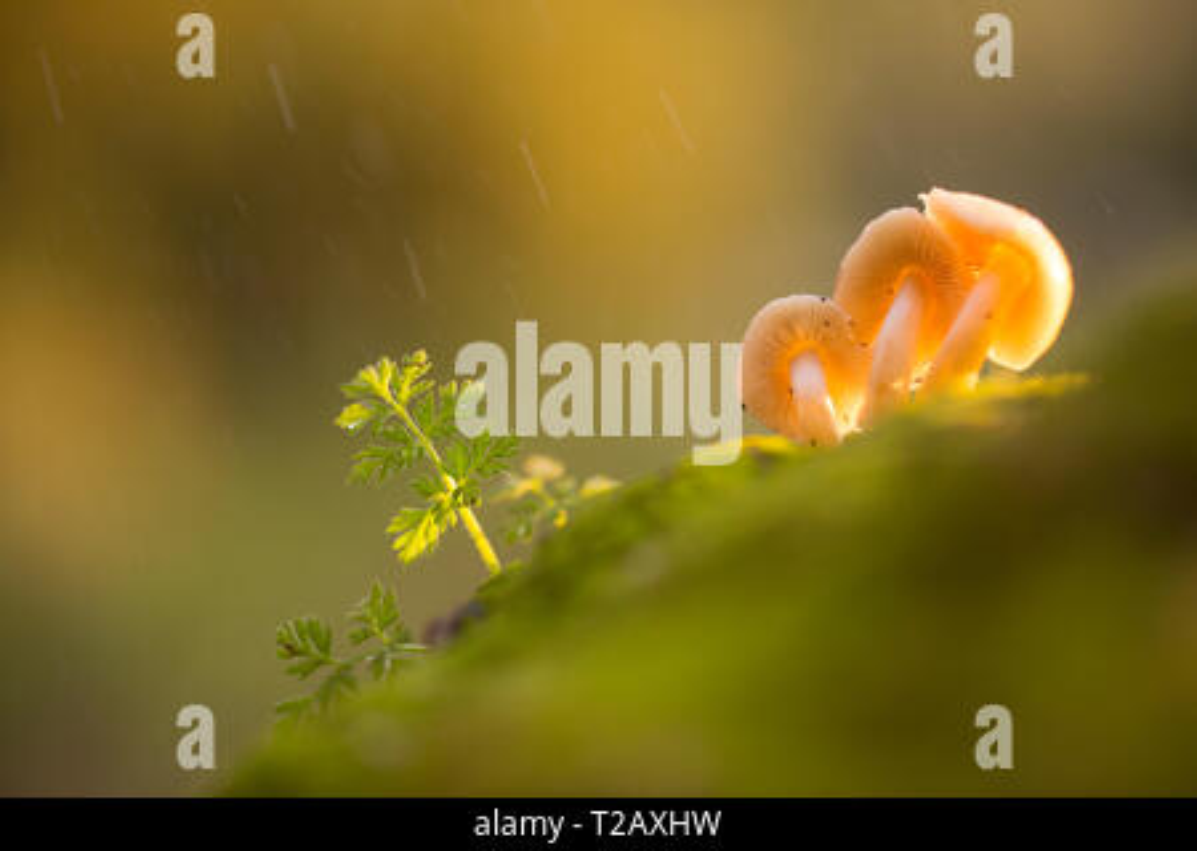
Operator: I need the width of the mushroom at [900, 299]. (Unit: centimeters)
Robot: 1.9
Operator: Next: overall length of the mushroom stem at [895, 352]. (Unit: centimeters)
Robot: 2.1
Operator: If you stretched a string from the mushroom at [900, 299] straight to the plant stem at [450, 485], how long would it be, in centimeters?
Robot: 7.4
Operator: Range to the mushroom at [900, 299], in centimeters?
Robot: 21.1
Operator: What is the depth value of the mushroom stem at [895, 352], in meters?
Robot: 0.205
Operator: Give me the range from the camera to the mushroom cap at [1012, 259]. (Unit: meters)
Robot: 0.198
